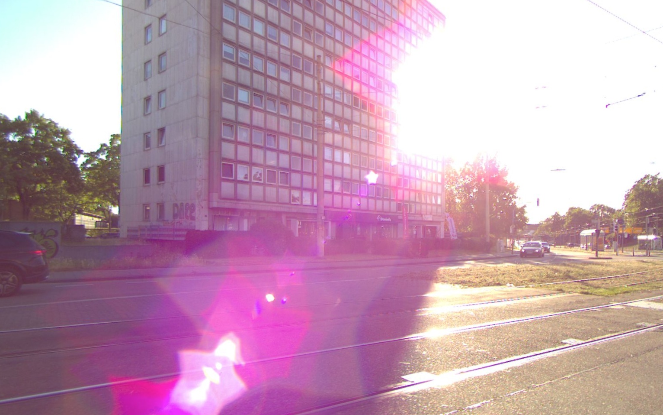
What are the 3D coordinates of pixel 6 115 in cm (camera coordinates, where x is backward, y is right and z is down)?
(-3988, -3000, -813)

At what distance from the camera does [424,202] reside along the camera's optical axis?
5633cm

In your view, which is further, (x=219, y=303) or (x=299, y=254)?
(x=299, y=254)

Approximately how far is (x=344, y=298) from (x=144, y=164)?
106 ft

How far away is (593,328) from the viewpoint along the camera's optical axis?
650 cm

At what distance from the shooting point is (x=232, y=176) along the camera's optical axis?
3335cm

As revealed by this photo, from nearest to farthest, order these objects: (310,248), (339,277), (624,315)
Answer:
(624,315) → (339,277) → (310,248)

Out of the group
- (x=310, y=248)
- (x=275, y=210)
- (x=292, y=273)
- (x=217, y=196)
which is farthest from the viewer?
(x=275, y=210)

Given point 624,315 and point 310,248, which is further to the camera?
point 310,248

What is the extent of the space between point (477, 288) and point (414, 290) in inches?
63.6

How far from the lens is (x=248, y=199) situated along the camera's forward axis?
34398 mm

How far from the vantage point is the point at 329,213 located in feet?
137

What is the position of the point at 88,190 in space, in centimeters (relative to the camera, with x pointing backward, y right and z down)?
(-4715, -2669, -181)

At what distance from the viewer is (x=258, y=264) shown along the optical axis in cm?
1962

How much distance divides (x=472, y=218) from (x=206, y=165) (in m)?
53.3

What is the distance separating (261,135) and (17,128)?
845 inches

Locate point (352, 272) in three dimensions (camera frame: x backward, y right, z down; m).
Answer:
(-17.22, 0.85, 2.54)

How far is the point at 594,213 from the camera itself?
119 ft

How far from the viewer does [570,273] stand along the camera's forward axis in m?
15.9

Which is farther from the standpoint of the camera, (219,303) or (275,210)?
(275,210)

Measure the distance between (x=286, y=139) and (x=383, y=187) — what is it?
1632 centimetres

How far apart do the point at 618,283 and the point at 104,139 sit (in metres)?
48.5

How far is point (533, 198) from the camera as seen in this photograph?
46.6 metres
